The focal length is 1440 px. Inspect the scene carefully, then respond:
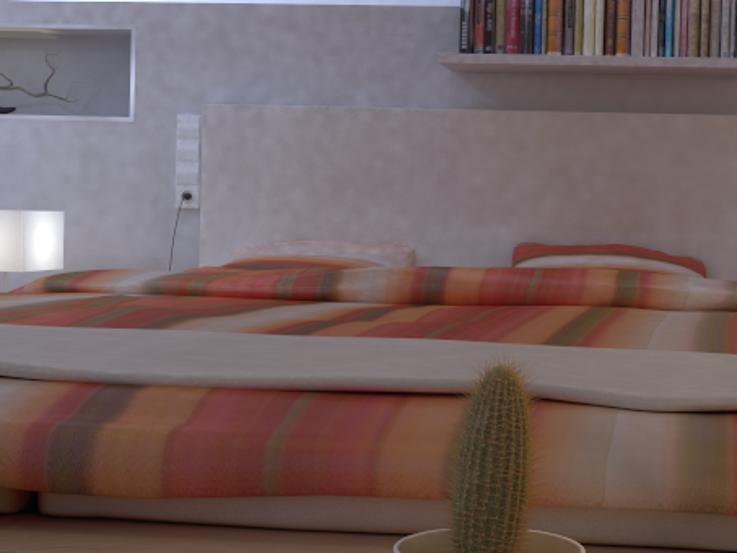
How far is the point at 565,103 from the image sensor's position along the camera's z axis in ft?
14.0

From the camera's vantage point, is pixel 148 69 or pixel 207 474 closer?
pixel 207 474

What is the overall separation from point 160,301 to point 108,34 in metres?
2.12

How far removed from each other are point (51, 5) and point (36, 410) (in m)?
3.30

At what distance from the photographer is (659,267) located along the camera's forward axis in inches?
154

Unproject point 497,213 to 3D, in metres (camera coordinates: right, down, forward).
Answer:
(0.38, -0.18, 4.24)

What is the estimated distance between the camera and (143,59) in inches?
180

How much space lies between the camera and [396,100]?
14.4ft

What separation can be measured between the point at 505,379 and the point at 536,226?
3.21 metres

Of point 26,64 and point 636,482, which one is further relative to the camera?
point 26,64

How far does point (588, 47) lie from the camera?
160 inches

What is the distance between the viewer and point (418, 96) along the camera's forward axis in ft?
14.4

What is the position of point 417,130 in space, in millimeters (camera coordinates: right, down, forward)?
(146, -431, 4281)

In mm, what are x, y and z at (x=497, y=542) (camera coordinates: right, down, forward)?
(93, 192, 1042)

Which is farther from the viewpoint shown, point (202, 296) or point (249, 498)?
point (202, 296)

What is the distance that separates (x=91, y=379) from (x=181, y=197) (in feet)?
9.67

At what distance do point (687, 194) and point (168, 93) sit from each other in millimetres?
1630

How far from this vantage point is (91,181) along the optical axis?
4.62m

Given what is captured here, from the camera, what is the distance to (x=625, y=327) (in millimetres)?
2503

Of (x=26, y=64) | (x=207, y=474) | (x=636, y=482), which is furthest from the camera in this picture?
(x=26, y=64)

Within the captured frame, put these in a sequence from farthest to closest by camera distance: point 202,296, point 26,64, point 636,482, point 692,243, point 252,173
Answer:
1. point 26,64
2. point 252,173
3. point 692,243
4. point 202,296
5. point 636,482

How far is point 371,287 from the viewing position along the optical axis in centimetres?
327

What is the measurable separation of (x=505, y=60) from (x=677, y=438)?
110 inches
